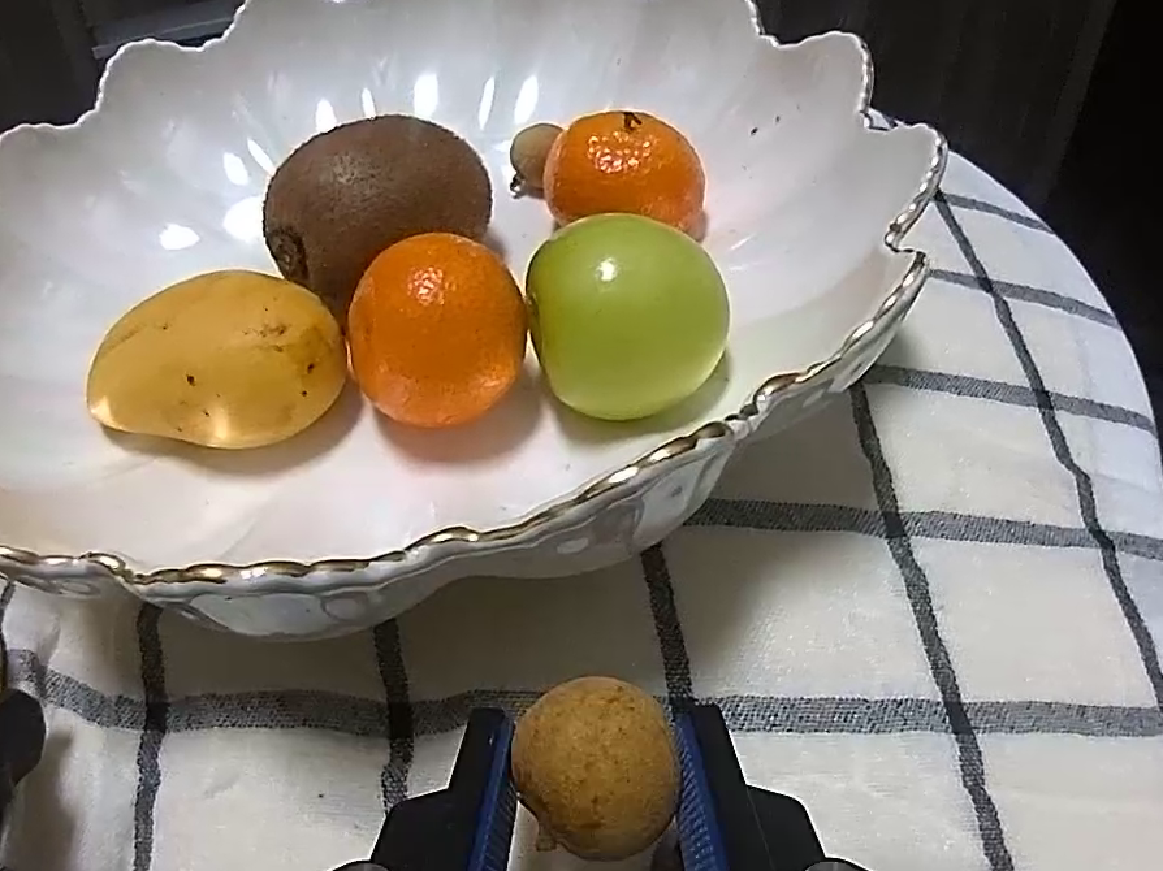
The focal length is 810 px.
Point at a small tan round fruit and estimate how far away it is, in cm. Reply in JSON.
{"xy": [597, 765], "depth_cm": 10.2}
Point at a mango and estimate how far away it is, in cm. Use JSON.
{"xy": [217, 362], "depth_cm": 16.8}
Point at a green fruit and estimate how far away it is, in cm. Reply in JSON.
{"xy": [627, 316], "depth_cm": 16.8}
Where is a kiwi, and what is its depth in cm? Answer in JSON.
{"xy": [380, 193], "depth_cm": 18.8}
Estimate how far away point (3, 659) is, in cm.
16.3
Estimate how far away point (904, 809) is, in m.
0.149
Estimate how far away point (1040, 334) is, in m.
0.233
